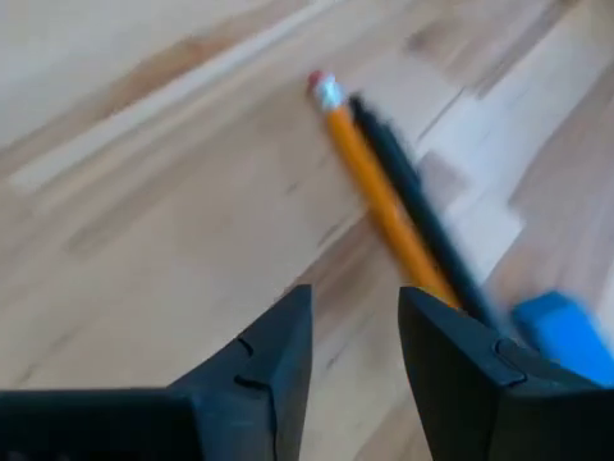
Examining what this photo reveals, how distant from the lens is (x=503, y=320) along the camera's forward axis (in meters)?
0.126

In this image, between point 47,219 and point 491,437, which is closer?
point 491,437

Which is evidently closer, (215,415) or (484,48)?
(215,415)

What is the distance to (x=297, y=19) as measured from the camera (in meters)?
0.183

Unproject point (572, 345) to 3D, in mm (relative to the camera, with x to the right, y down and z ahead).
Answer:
(78, 34, 119)

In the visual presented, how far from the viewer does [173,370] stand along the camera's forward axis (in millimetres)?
111

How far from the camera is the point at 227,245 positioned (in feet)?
0.424

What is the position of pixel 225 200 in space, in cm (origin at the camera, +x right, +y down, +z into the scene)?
(-2.6, -1.0, 13.7)

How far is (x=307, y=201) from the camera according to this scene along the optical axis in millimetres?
140

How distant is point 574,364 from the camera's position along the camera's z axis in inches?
4.57

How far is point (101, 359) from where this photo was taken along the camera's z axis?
0.110m

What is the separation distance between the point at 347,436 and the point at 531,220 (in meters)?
0.099

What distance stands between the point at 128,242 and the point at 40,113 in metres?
0.061

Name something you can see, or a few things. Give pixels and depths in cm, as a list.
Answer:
- small blue block (564, 336): 12.0 cm
- dark pen (418, 210): 13.9 cm
- orange pencil (381, 202): 14.0 cm

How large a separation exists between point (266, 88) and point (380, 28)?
0.218 feet

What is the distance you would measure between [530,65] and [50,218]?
203mm

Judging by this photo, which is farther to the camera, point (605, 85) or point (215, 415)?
point (605, 85)

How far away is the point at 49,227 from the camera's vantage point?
126mm
